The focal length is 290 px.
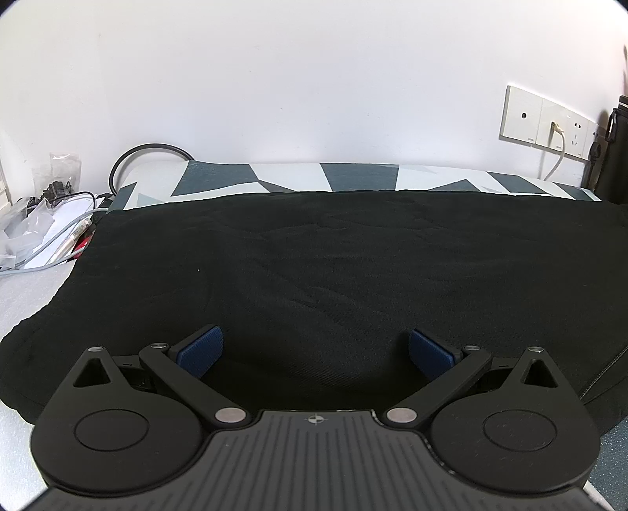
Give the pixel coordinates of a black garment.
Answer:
(334, 275)

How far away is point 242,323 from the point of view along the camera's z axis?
6.16 inches

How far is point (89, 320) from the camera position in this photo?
0.15m

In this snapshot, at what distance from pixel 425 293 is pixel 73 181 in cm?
51.2

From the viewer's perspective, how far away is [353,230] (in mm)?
230

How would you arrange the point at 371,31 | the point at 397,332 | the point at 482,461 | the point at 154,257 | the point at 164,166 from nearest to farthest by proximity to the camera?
the point at 482,461
the point at 397,332
the point at 154,257
the point at 371,31
the point at 164,166

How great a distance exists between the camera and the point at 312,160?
387mm

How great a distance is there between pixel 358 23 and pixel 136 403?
0.41m

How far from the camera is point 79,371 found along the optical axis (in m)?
0.07

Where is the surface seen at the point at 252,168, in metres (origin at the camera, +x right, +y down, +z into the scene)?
(-0.083, -0.118, 0.364)

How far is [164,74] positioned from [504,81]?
0.50 m

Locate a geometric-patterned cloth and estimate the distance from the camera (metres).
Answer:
(290, 179), 0.330 metres

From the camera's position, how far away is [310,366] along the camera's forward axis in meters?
0.14

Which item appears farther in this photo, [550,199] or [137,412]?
[550,199]

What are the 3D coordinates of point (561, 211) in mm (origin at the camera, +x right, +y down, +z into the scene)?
(328, -61, 280)

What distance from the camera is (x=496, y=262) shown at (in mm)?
201

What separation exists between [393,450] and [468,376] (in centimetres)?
4.2

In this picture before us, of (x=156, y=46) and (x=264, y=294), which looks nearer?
(x=264, y=294)

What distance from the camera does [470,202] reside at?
0.28 metres
